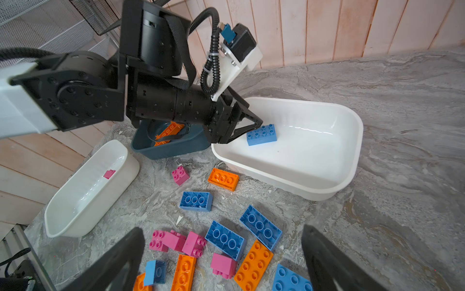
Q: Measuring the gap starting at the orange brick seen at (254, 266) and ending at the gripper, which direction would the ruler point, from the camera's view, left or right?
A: Left.
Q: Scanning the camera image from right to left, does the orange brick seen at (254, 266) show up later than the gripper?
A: No.
